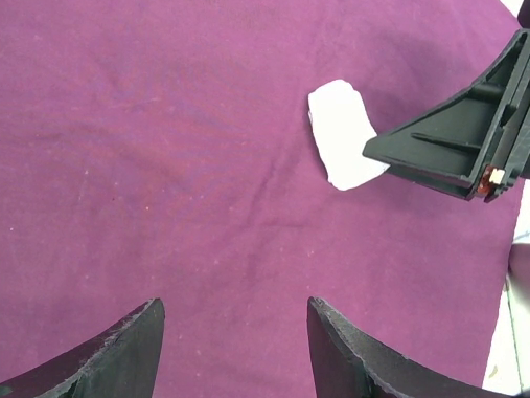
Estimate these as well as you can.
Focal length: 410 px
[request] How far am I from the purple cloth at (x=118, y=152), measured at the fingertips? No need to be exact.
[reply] Roughly 0.15 meters.
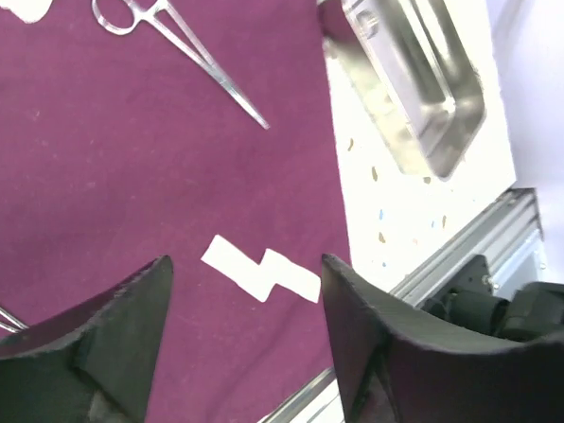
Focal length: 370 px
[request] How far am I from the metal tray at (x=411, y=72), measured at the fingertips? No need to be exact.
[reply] Roughly 0.38 meters.
